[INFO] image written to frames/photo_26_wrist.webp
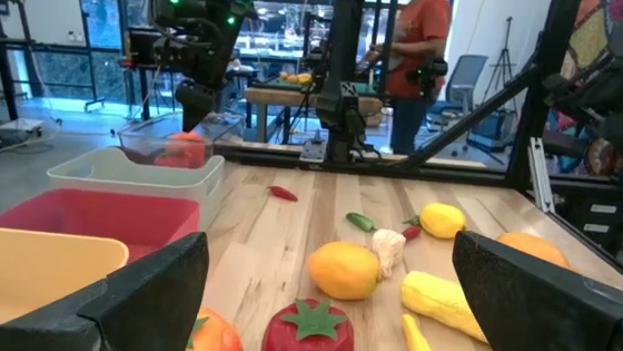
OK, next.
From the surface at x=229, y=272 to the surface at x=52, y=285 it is 16.6 cm.
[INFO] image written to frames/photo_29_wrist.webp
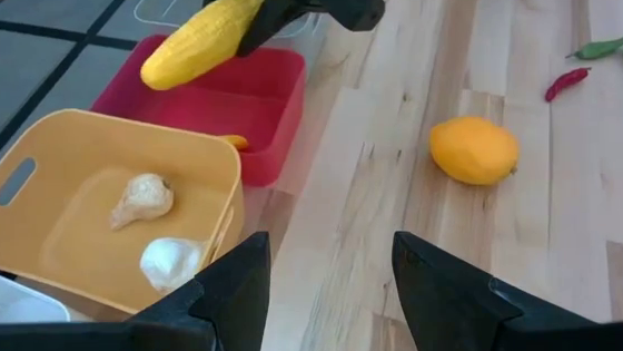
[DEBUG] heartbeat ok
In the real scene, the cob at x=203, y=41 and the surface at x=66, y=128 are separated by 16.6 cm, point to point.
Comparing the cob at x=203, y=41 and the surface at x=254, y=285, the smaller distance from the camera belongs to the surface at x=254, y=285.
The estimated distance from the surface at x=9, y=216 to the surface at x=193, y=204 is 15.2 cm.
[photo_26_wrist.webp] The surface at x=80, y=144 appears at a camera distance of 371.9 cm.
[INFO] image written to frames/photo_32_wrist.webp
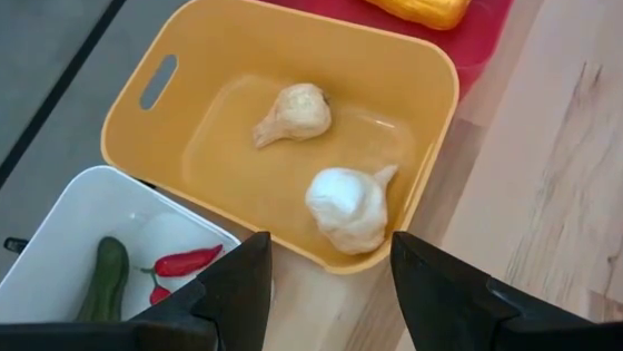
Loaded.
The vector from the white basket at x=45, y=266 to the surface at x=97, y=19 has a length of 175.6 cm.
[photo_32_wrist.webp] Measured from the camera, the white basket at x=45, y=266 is 22.3 cm away.
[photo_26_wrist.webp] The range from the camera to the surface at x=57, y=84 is 431.6 cm.
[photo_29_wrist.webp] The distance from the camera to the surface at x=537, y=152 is 35.7 cm.
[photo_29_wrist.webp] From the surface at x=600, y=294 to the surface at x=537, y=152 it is 13.6 cm.
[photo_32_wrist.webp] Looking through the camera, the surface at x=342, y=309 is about 24.7 cm away.
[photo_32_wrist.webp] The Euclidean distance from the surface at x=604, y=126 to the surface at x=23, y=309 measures 41.2 cm.
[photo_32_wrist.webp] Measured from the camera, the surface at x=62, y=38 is 159.2 cm away.
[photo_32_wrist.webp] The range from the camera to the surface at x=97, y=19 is 159.4 cm.
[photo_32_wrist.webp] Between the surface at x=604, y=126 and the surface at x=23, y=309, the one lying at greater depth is the surface at x=604, y=126.
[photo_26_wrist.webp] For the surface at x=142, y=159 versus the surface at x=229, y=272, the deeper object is the surface at x=142, y=159.
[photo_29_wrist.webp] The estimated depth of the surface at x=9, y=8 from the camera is 204.5 cm.
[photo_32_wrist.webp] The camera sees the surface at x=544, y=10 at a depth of 30.2 cm.
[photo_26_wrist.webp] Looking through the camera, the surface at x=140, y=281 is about 7.2 cm away.
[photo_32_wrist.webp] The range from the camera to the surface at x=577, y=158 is 25.7 cm.
